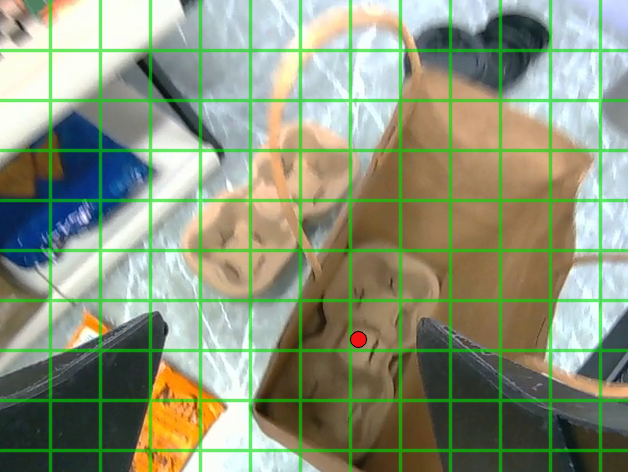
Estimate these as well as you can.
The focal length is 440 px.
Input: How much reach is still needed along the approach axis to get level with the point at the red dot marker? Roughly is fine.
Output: Around 142mm.
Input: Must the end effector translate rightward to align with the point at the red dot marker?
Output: Yes.
